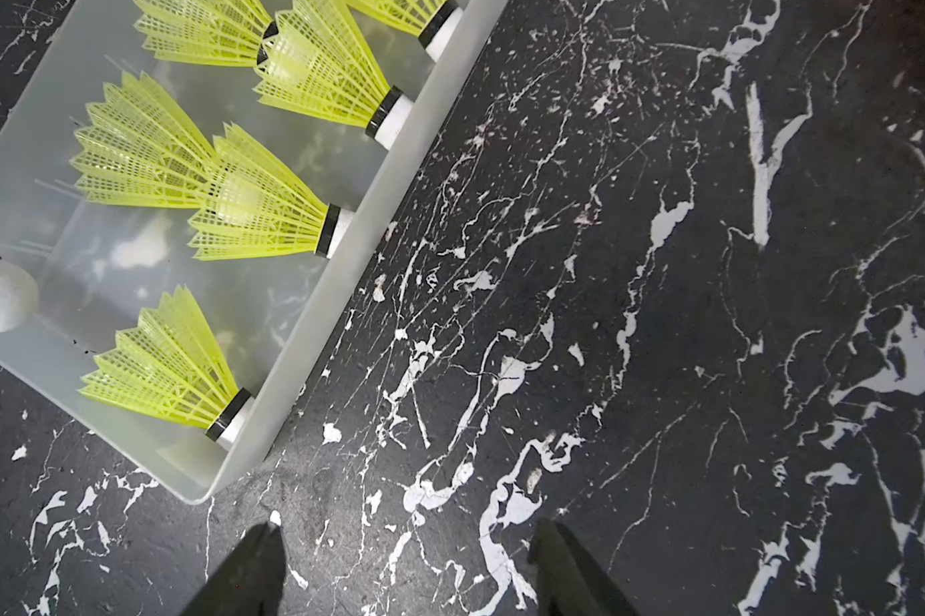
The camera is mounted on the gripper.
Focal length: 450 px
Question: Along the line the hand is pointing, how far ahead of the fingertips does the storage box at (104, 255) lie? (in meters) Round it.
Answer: 0.18 m along the approach axis.

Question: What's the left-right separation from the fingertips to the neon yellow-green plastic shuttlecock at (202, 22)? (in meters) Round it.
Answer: For the neon yellow-green plastic shuttlecock at (202, 22): 0.10 m to the left.

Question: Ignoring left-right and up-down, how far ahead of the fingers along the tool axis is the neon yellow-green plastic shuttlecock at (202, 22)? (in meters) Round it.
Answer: 0.19 m ahead.

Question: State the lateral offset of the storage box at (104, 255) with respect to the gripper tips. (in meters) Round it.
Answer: Should be 0.18 m to the left.

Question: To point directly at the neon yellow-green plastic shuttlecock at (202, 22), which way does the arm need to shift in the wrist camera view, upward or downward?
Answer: Up.

